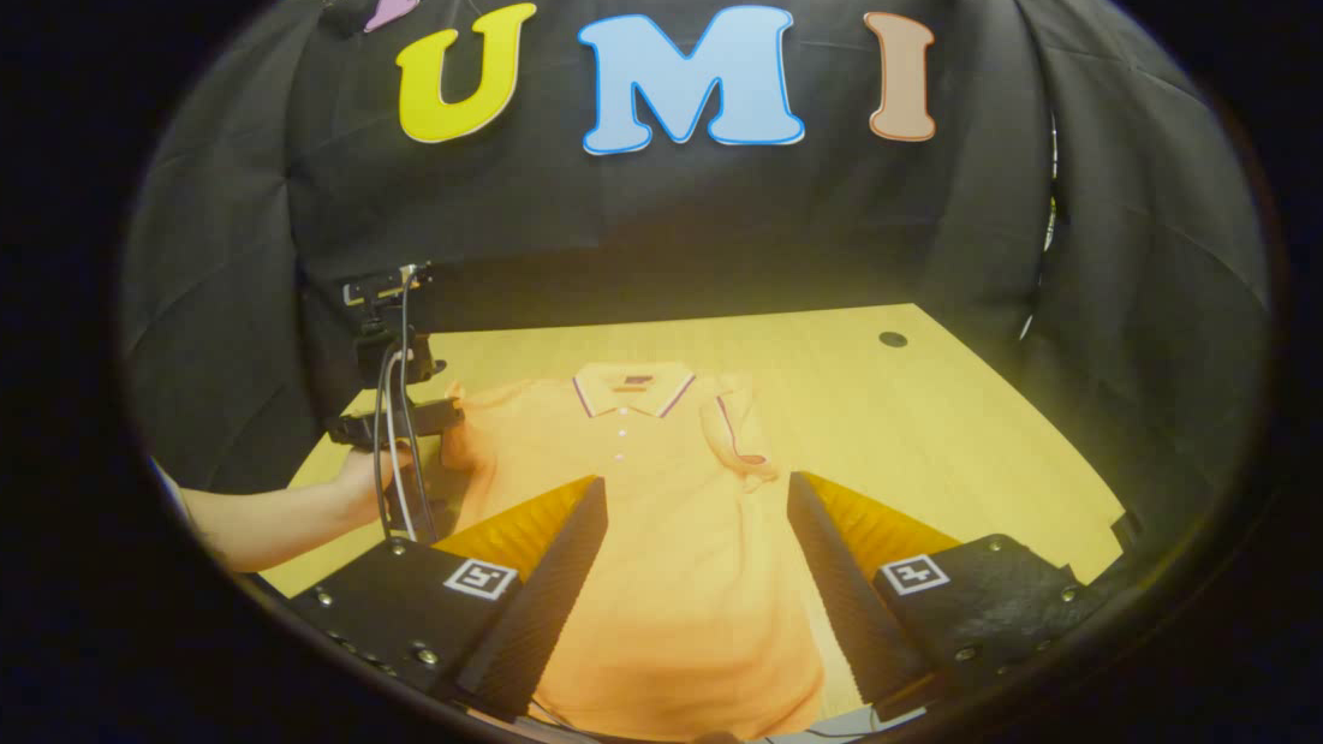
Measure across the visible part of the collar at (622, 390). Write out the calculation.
Real span: about 15.1 cm
Opposite edges: (577, 390), (685, 390)
Span in the image = 685 - 577 = 108 px
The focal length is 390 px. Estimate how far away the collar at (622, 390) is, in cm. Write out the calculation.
Distance from the camera = focal length * real span / span in the image = 390 * 15.1 / 108 = 54.5 cm
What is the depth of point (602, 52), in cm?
45.8
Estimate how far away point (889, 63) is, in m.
0.45
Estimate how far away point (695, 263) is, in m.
0.66
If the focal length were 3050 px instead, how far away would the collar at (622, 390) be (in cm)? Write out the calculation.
Distance from the camera = focal length * real span / span in the image = 3050 * 15.1 / 108 = 426.4 cm
